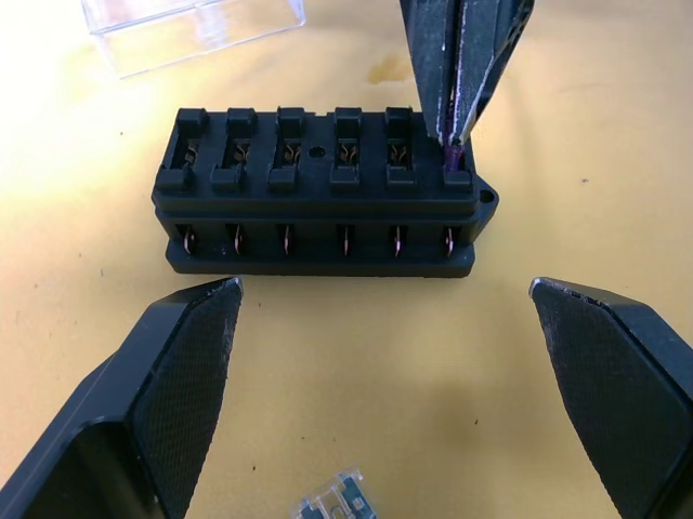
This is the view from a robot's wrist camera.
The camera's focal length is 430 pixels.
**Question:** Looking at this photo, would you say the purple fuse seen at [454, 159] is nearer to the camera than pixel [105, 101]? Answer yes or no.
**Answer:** Yes.

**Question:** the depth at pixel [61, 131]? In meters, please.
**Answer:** That's 0.165 m.

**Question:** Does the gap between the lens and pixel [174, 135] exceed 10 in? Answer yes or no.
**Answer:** No.

